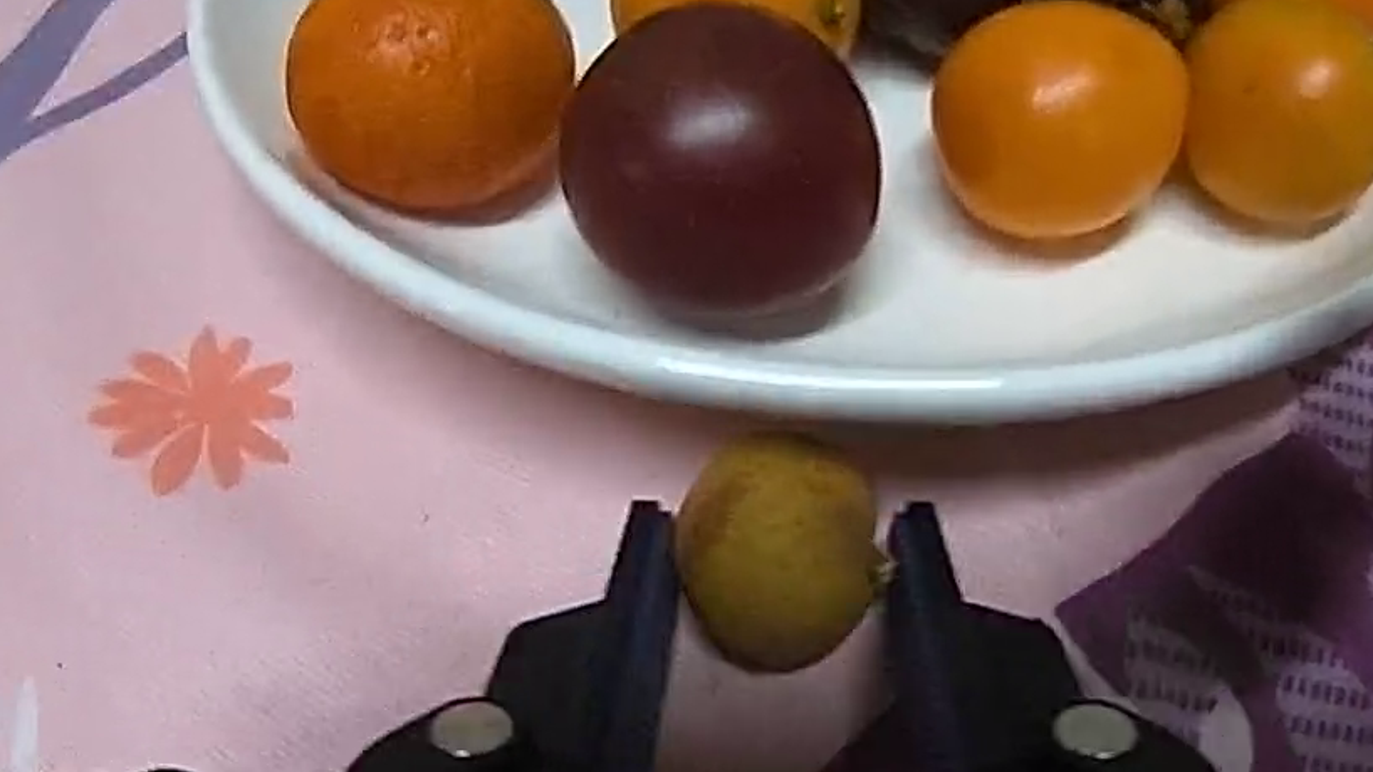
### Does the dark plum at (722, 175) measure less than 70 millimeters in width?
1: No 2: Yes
2

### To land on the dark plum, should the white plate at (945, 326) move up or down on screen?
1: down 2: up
2

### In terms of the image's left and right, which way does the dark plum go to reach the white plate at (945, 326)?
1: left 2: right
2

